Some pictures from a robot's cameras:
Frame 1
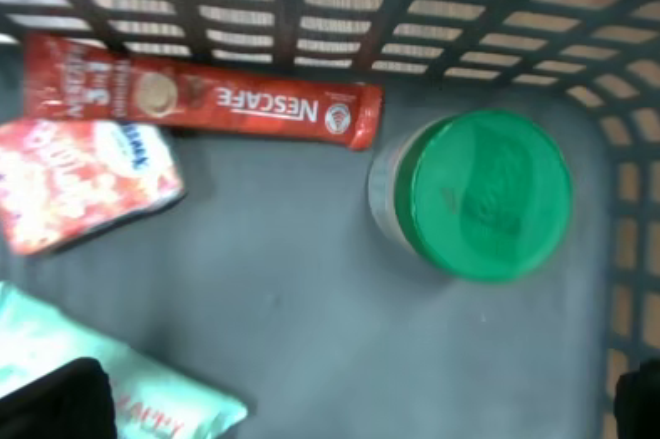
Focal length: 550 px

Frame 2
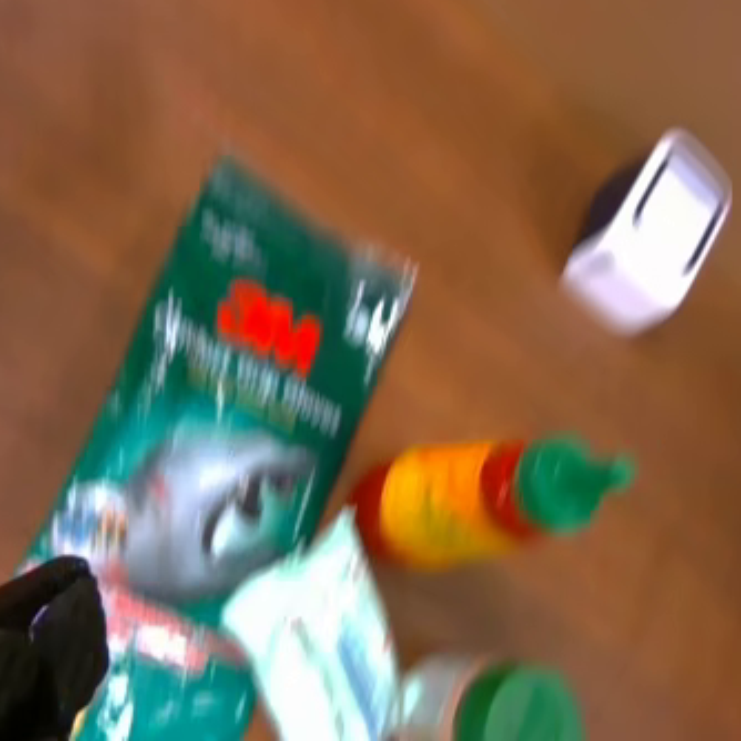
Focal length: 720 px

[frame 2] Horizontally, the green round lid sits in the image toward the right.
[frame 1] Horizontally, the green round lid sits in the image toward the right.
